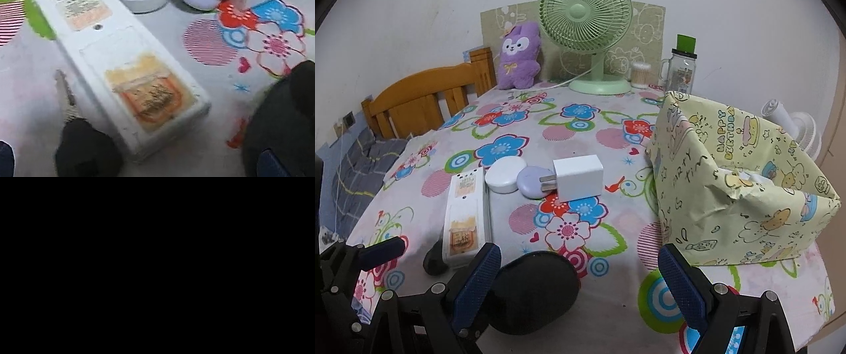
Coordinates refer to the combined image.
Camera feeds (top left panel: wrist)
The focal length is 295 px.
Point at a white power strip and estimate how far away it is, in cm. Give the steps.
Pixel: (126, 61)
Edge pixels: (84, 82), (155, 37)
Size in the image = sqrt((155 - 84)^2 + (82 - 37)^2) = 84 px
Actual size ≈ 4.3 cm
Depth = focal length * actual size / size in the image = 295 * 4.3 / 84 = 15.1 cm
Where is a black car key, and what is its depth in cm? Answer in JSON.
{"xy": [85, 156], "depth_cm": 13.0}
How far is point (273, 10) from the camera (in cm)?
19.4
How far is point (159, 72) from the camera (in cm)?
13.9
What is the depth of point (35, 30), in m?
0.190
